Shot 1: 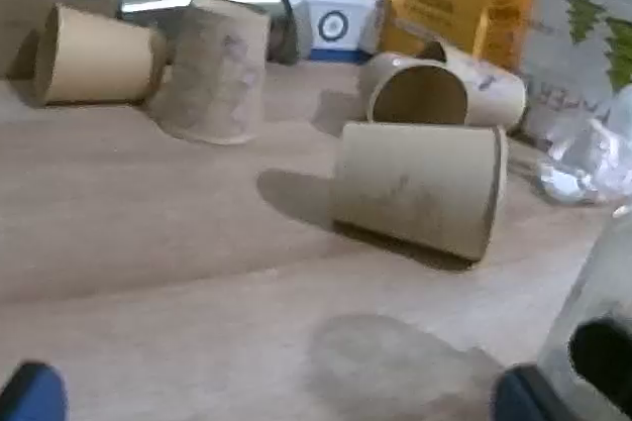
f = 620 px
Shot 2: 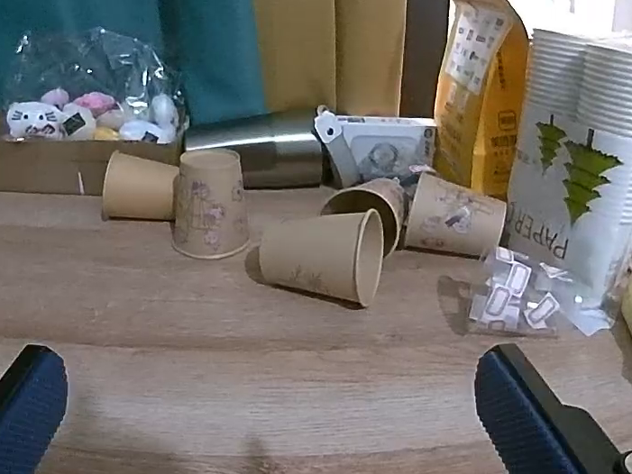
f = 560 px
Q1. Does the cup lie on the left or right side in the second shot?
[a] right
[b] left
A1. b

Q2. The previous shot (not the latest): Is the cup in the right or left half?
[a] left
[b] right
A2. b

